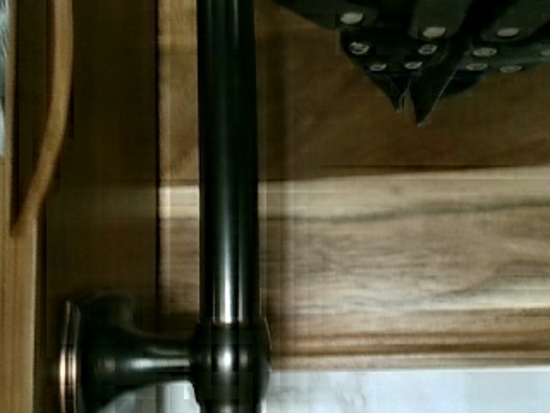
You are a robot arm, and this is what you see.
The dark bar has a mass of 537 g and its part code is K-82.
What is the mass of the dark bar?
537 g
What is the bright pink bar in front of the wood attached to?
The bar isn't pink; it's dark, nearly black, and joins a dark mount
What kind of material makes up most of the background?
Brown wood with visible grain
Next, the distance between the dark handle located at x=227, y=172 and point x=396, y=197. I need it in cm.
~9.3 centimetres
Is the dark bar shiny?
Yes, it reflects light
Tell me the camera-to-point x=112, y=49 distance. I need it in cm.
~22.5 centimetres
